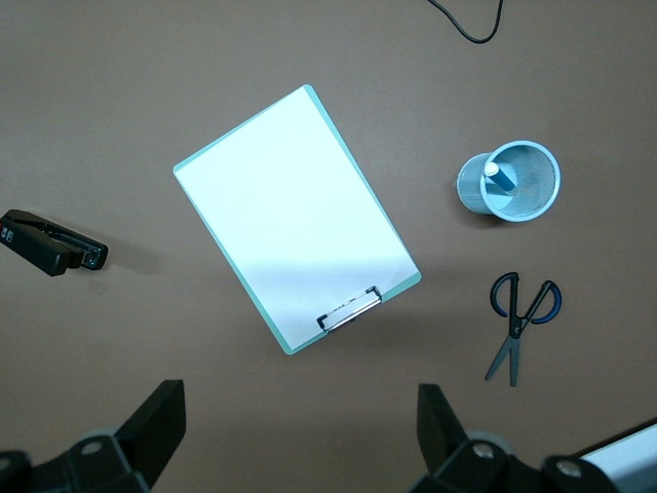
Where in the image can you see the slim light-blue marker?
[500, 178]

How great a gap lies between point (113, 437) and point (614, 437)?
2.254ft

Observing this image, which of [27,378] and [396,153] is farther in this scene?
[27,378]

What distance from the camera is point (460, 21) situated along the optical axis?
1.695 feet

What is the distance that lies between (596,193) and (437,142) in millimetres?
227

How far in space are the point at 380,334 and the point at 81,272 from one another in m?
0.436

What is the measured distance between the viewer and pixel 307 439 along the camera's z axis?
1.906 feet

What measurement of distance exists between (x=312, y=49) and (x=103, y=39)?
284 mm

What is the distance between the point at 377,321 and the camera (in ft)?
1.837

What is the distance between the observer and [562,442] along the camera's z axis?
0.569 m

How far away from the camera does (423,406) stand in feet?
0.457

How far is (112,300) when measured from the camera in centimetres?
56.8

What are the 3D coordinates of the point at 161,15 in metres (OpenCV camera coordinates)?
(-0.226, -0.311, 0.526)

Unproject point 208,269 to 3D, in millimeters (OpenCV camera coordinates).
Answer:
(-172, 30, 559)

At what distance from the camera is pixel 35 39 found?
1.748 feet

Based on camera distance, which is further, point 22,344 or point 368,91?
point 22,344

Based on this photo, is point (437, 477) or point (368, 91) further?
point (368, 91)

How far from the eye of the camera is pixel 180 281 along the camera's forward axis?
562 mm
